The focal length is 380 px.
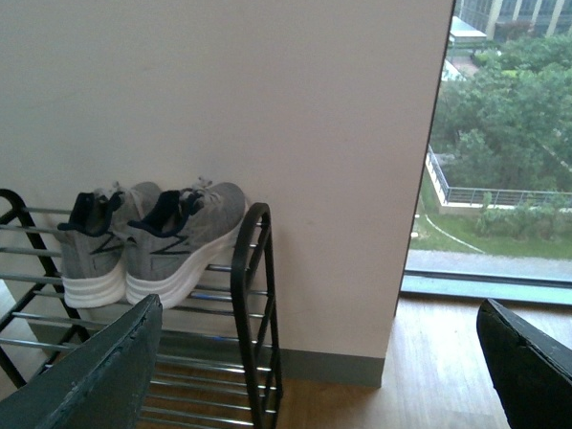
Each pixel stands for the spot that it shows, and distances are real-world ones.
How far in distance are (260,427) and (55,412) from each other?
2.095ft

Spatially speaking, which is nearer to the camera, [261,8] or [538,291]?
[261,8]

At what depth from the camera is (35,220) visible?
75.2 centimetres

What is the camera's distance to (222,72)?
563mm

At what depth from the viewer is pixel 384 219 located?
25.80 inches

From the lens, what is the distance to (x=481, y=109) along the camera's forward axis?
916 mm

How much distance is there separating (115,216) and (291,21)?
13.70 inches

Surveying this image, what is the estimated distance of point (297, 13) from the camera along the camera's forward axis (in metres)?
0.512

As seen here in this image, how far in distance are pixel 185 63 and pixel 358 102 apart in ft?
0.857

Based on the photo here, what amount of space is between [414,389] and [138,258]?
2.499 ft

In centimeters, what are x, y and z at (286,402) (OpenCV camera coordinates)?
(0.1, 45.3, 90.2)

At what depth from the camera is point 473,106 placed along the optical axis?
916 mm

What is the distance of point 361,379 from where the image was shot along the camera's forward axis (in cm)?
92.3

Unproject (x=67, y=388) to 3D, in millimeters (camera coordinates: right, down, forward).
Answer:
(-38, 30, 66)

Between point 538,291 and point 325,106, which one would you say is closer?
point 325,106

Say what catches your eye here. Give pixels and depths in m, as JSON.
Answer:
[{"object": "shoes", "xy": [179, 241], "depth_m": 0.477}]

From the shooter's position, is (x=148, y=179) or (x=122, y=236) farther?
(x=148, y=179)

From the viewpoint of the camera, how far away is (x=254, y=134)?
60.0 centimetres
